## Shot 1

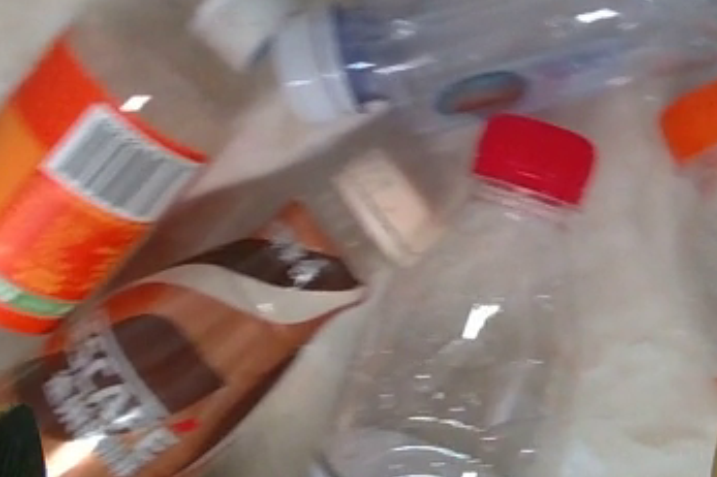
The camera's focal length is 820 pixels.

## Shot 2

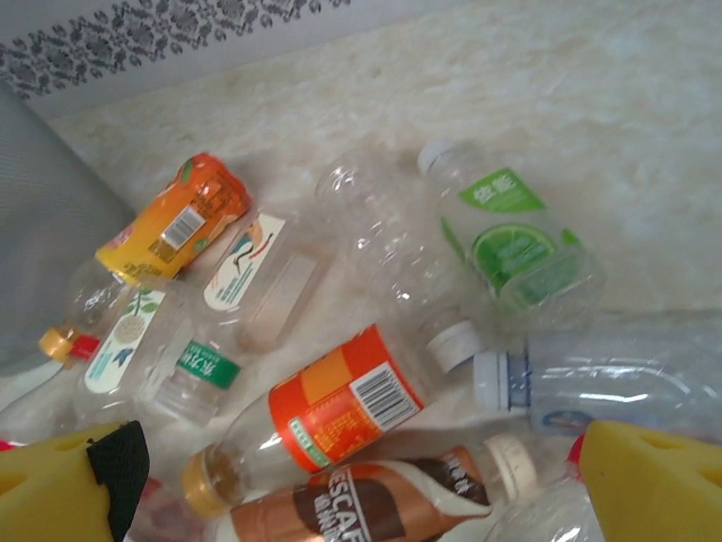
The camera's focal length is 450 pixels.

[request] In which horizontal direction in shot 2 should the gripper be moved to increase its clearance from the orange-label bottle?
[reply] Right
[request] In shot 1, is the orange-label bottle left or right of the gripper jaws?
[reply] Left
